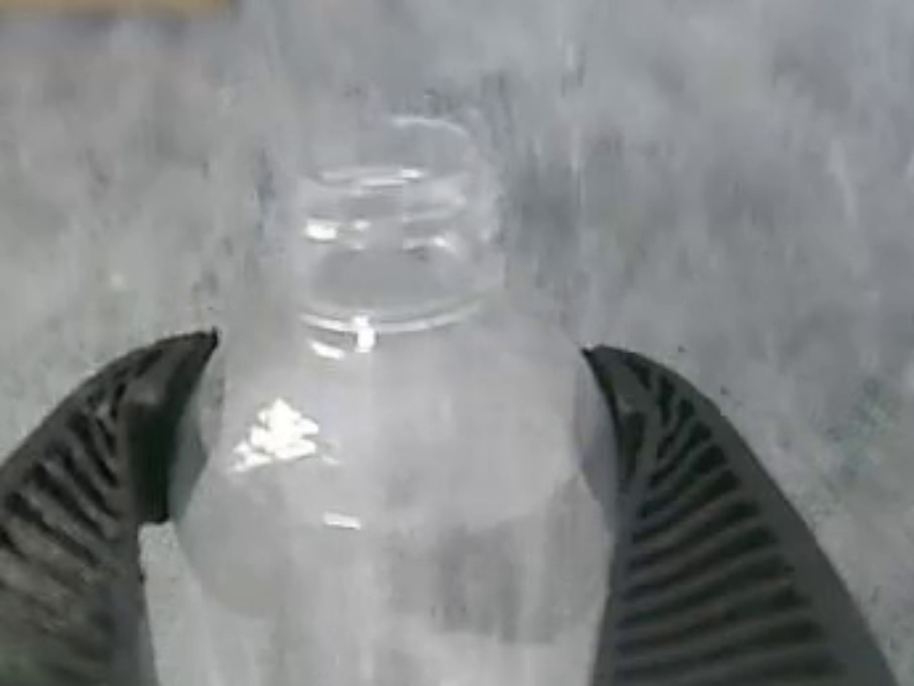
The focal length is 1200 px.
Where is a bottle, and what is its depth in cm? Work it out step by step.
Location: (398, 475)
Edge pixels: (178, 468), (615, 468)
Size in the image = 615 - 178 = 437 px
Actual size: about 4.3 cm
Depth = focal length * actual size / size in the image = 1200 * 4.3 / 437 = 11.8 cm
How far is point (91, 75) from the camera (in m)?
0.20
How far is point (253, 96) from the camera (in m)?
0.20
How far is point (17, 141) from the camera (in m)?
0.20
